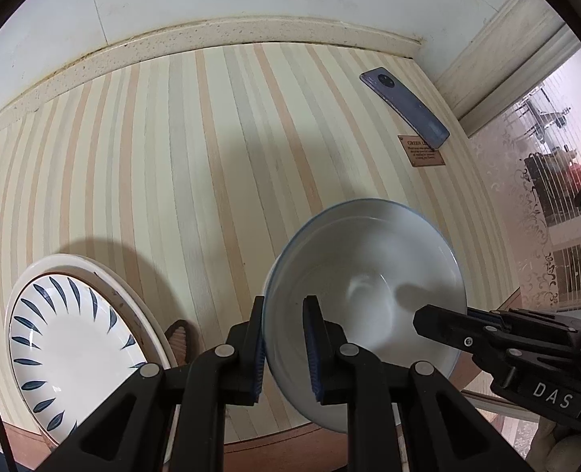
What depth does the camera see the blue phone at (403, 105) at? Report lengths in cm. 29.8 cm
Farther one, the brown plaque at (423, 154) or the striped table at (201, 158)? the brown plaque
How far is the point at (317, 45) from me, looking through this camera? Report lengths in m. 0.306 m
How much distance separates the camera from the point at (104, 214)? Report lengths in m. 0.187 m
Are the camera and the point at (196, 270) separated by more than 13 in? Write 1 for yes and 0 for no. 0
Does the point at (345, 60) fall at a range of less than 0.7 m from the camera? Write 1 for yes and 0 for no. 1
